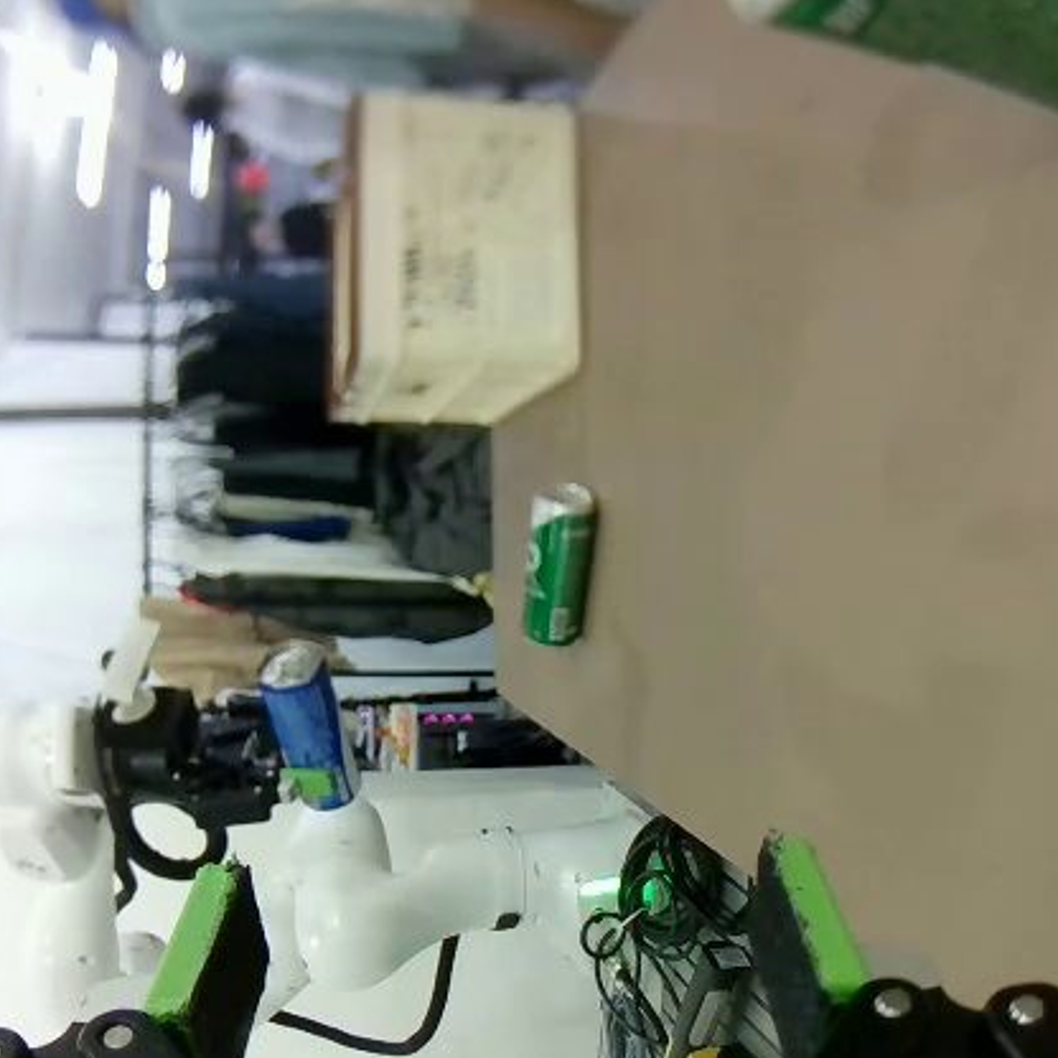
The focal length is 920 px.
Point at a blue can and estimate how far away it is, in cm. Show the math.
Position in the image: (296, 680)
Edges: (279, 735), (340, 717)
Apparent size = √((340 - 279)² + (735 - 717)²) = 64 px
Actual size ≈ 4.7 cm
Depth = focal length × actual size / apparent size = 920 × 4.7 / 64 = 67.6 cm
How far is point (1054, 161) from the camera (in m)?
0.254
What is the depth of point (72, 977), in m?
0.760
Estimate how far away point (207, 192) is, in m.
3.421
